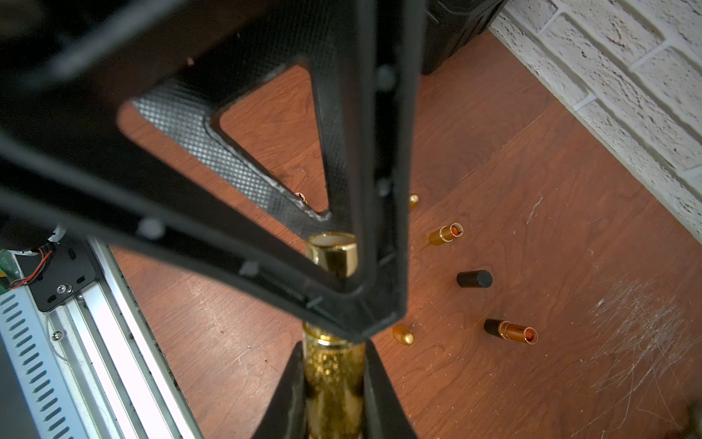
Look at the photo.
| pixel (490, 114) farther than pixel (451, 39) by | 60 mm |
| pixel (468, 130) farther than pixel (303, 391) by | 346 mm |
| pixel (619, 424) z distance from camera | 337 mm |
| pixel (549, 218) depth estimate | 394 mm |
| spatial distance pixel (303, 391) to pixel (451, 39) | 446 mm |
